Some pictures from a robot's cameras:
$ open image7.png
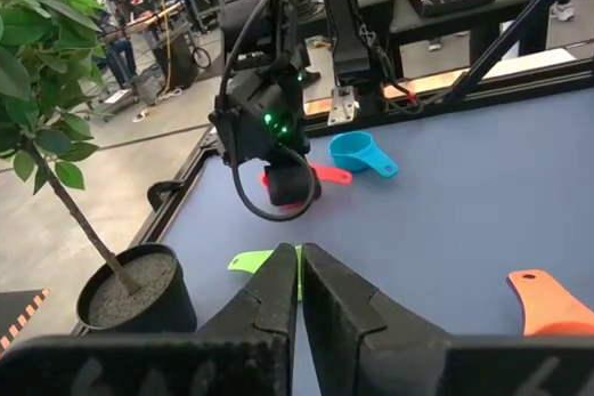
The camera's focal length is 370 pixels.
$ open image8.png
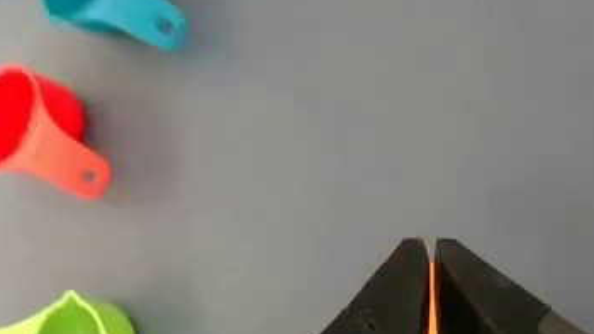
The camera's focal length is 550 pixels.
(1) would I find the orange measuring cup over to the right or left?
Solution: Left
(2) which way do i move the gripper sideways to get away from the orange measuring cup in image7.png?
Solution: Left
